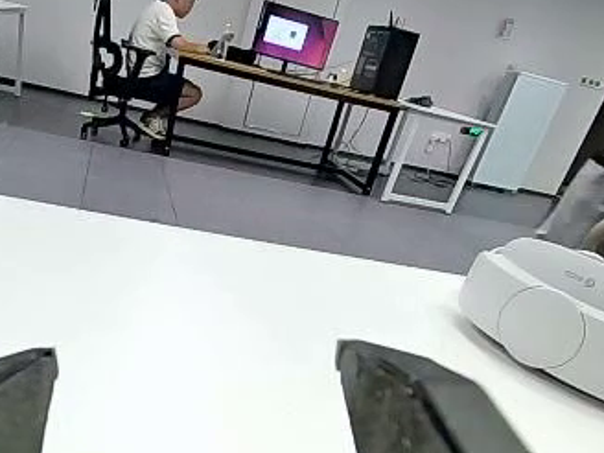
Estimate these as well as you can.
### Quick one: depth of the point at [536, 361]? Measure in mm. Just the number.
374

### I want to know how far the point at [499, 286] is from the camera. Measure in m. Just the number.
0.405

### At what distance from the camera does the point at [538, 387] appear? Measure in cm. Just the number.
35.9

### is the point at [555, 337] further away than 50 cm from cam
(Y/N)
N

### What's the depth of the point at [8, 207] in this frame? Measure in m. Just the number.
0.375

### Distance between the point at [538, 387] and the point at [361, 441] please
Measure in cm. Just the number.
30.9

